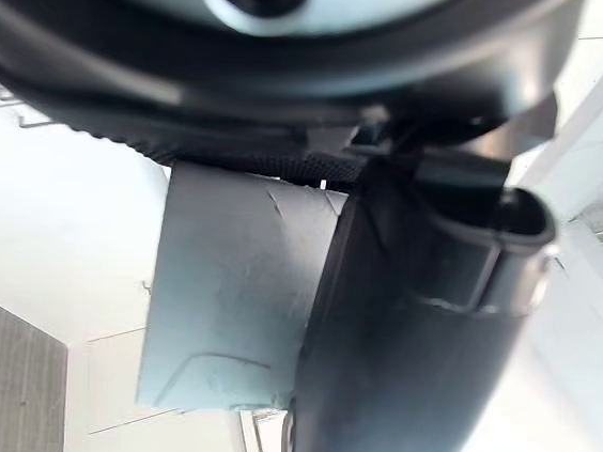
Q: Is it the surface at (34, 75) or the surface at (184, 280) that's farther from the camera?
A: surface at (184, 280)
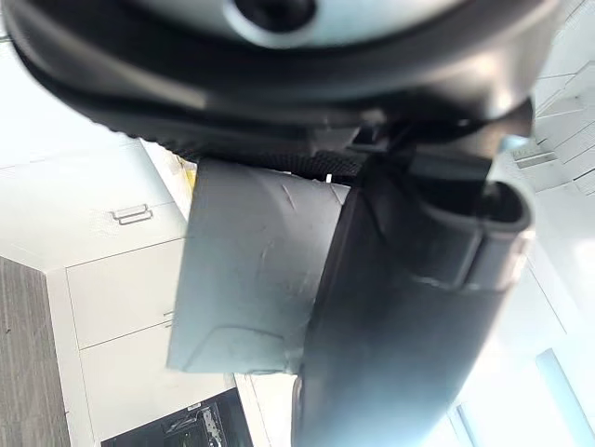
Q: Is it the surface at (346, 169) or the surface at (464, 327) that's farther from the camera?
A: surface at (346, 169)
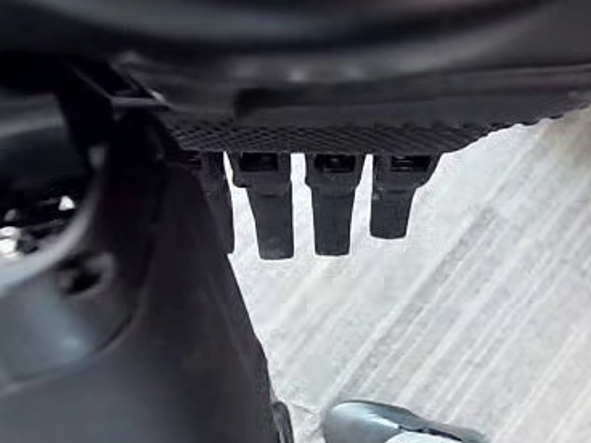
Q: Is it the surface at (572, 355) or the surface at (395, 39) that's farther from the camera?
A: surface at (572, 355)
